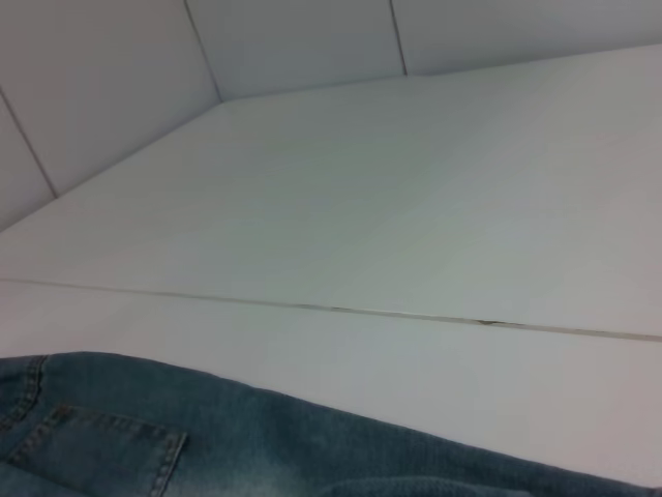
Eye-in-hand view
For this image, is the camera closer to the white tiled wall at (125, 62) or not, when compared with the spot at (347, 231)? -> no
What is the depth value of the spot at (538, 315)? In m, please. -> About 0.382 m.
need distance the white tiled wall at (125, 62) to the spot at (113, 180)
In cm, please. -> Approximately 19.4 cm.
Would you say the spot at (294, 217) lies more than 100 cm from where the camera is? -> no
